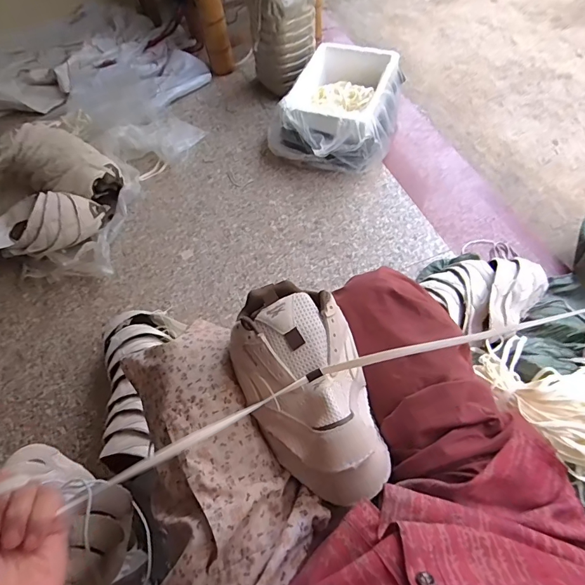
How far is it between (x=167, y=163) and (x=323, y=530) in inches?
44.56

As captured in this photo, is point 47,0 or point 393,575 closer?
point 393,575

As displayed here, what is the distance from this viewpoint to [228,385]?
41.7cm

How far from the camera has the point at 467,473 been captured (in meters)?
0.349

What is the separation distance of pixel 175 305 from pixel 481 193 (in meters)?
0.880

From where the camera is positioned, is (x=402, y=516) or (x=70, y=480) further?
(x=70, y=480)

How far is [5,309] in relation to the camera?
0.984 meters

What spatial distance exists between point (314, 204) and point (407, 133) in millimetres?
432

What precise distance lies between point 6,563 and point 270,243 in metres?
0.840

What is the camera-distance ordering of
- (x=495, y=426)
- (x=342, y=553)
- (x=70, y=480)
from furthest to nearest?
(x=70, y=480)
(x=495, y=426)
(x=342, y=553)

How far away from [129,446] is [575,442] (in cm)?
70.7

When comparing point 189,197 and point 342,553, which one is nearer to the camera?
point 342,553

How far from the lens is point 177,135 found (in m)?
1.225

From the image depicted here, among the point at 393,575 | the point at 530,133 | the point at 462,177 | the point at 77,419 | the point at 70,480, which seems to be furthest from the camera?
the point at 530,133

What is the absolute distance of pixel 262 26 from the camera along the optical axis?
1.182 meters

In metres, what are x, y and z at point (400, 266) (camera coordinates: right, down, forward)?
(0.268, -0.064, 0.970)

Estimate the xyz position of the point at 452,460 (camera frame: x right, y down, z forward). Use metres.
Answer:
(0.146, 0.154, 0.357)

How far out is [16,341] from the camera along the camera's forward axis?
0.940 metres

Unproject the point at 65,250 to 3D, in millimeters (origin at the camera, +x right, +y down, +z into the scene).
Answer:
(-609, -113, 1048)

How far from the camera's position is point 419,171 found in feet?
3.801

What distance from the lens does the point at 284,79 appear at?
1.304 metres

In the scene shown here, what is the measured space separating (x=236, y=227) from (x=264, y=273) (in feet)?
0.597

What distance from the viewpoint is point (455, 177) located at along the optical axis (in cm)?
111.9
